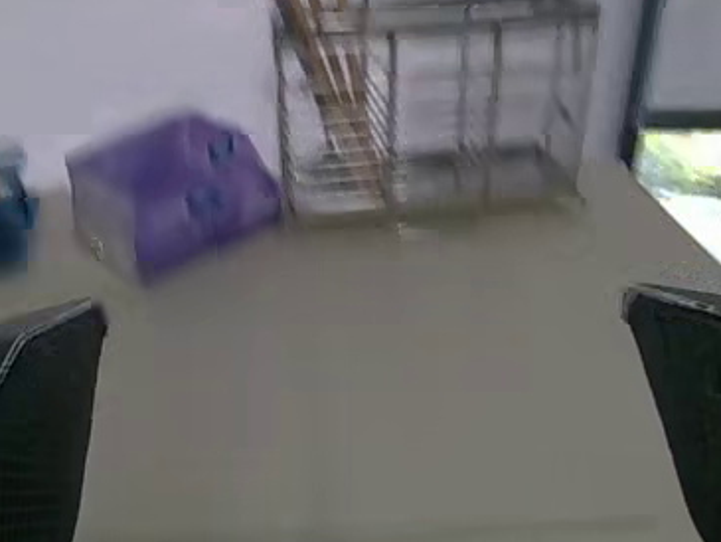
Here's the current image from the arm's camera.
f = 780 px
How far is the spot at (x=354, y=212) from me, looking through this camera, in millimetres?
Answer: 577 mm
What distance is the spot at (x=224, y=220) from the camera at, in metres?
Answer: 0.528 m
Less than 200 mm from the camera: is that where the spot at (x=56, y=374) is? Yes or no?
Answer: yes
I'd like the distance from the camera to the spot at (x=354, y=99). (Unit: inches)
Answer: 21.7 in
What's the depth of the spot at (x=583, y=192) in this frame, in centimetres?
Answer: 65.3 cm
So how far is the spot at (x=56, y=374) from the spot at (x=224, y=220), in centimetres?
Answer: 45.2 cm
